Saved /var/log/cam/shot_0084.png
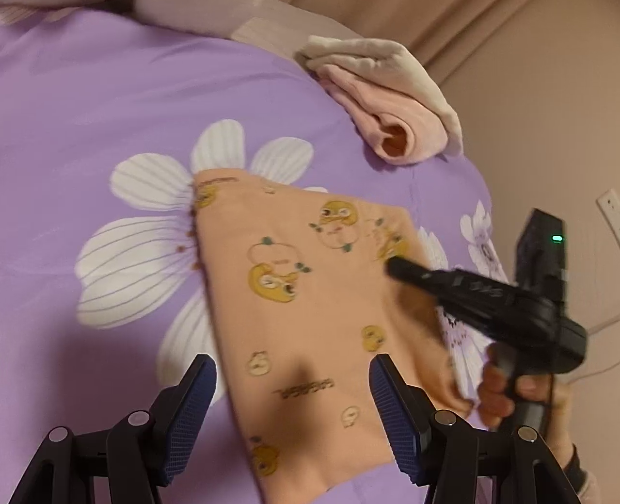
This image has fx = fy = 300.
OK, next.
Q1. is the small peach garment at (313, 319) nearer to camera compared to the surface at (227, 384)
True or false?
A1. false

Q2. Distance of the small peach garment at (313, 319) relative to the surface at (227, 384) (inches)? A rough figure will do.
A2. 3 in

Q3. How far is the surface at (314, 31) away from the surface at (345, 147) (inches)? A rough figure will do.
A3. 21 in

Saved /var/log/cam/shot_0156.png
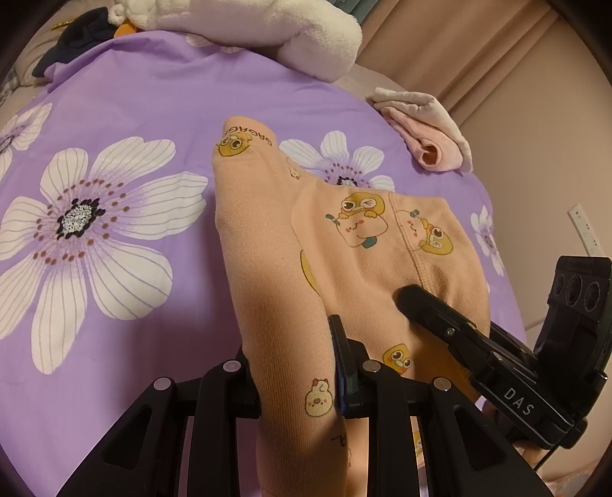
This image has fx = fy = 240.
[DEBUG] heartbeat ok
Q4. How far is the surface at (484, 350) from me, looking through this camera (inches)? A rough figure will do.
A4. 3 in

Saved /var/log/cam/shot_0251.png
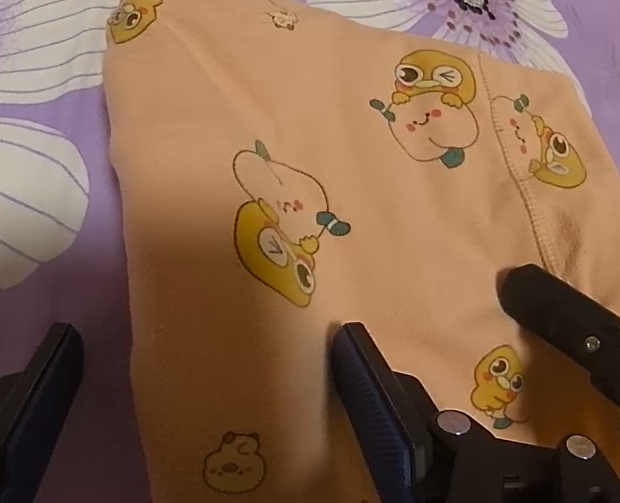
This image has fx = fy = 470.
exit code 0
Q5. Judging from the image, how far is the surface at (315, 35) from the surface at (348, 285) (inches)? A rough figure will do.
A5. 3 in

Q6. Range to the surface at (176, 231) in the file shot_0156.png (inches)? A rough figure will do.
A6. 7 in

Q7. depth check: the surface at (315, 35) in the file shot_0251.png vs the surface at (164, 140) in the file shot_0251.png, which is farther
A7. the surface at (315, 35) in the file shot_0251.png

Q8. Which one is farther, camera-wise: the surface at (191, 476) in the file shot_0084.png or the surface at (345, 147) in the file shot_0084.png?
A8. the surface at (345, 147) in the file shot_0084.png

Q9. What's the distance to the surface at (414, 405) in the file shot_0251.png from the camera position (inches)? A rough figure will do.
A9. 4 in

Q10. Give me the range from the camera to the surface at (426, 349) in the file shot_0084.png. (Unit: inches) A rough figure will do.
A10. 9 in

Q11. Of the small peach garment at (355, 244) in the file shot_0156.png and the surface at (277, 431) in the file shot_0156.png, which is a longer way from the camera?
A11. the small peach garment at (355, 244) in the file shot_0156.png

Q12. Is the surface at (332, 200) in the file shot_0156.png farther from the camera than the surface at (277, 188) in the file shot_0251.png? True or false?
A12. true

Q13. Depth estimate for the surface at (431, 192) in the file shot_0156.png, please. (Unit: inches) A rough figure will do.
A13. 18 in

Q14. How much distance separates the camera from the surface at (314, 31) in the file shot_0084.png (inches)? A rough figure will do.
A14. 25 in

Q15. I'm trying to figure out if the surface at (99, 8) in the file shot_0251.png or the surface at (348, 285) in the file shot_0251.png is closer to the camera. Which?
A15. the surface at (348, 285) in the file shot_0251.png

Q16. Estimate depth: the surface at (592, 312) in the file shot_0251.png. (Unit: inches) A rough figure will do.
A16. 5 in

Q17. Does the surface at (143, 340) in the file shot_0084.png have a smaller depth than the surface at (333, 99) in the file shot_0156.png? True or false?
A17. true

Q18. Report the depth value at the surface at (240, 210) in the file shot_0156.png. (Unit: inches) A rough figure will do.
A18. 4 in

